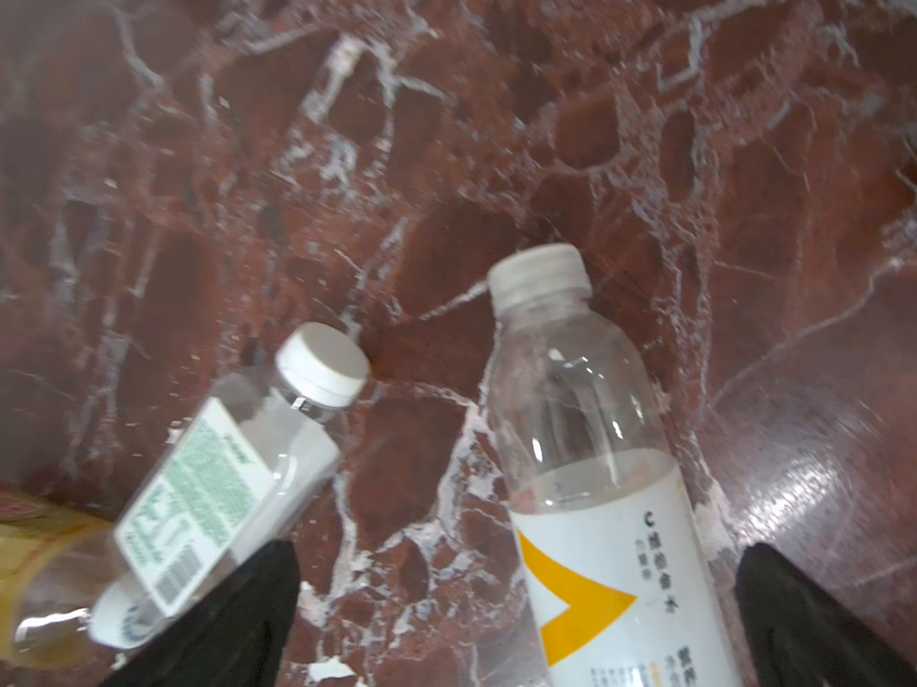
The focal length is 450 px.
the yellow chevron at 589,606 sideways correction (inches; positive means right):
1.0
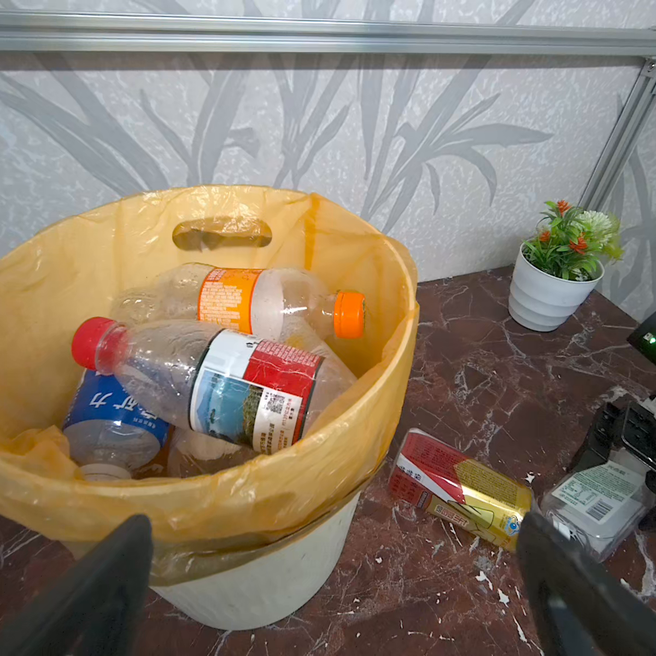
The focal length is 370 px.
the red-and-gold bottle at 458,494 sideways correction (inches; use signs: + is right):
5.3
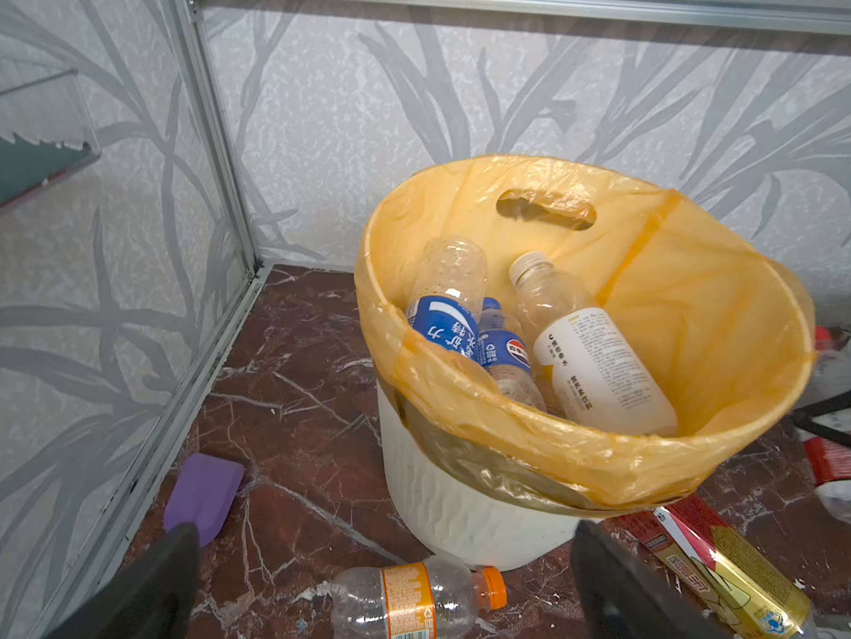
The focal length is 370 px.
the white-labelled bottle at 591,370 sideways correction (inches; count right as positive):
6.3
